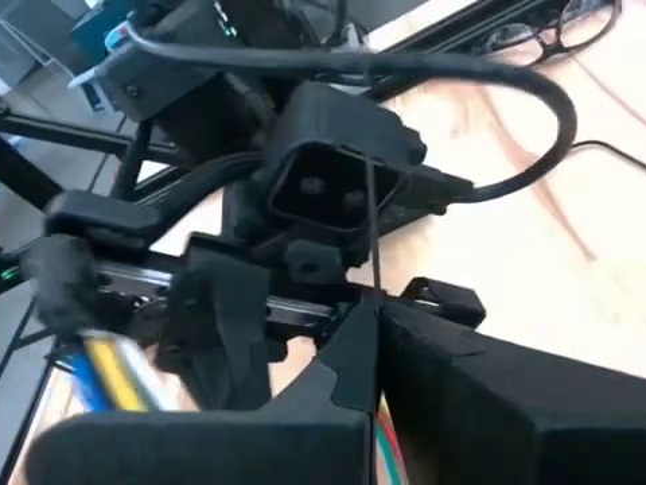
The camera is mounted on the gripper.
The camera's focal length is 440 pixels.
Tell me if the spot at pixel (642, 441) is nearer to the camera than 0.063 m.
yes
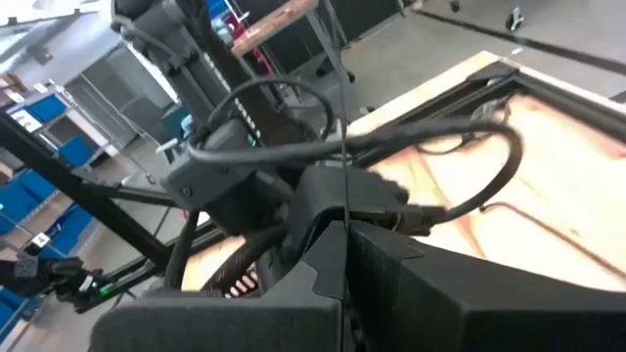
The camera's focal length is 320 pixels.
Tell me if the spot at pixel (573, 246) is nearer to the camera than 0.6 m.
yes
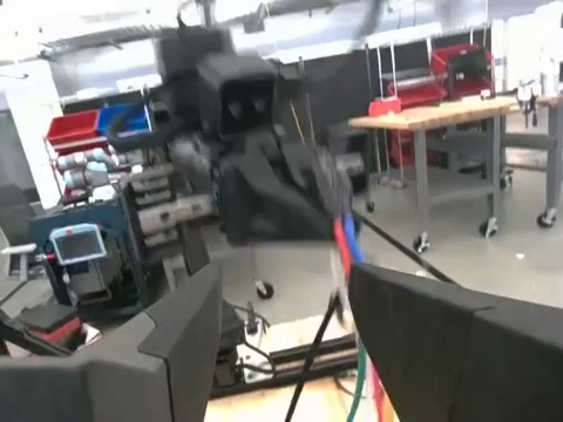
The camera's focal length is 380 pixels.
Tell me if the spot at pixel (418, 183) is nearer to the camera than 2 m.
no
